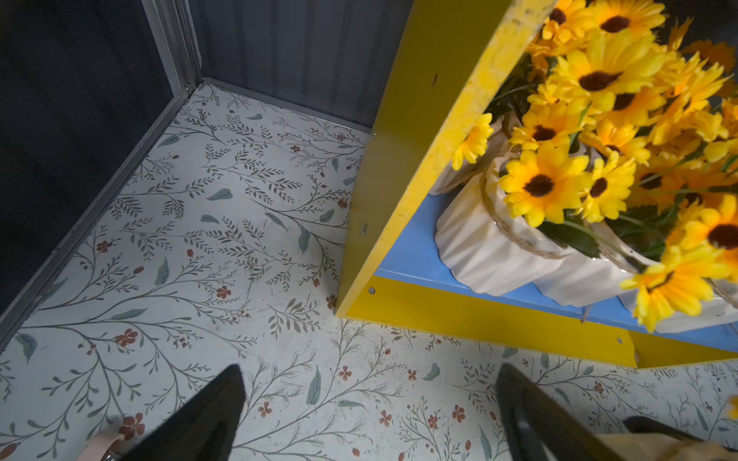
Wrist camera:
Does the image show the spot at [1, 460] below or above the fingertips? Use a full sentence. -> The spot at [1, 460] appears below the fingertips in the image.
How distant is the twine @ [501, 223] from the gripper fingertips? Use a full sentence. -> Right now, the twine @ [501, 223] is 13.4 cm from the gripper tips.
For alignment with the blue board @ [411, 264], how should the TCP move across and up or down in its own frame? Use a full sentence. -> The sideways and vertical offset from the gripper's axis to the blue board @ [411, 264] is 3.7 cm to the right and 3.8 cm down.
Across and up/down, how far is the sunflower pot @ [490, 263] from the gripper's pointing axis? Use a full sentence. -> In gripper coordinates, pointing the fingers straight at the sunflower pot @ [490, 263] calls for a shift of 9.2 cm to the right and 2.1 cm down.
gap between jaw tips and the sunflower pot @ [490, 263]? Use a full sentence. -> Measured from the fingertips, the sunflower pot @ [490, 263] is 13.8 cm away.
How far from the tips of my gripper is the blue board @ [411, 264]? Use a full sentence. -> From the end effector fingertips to the blue board it is 13.5 cm.
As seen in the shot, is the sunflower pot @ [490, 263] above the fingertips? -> Yes.
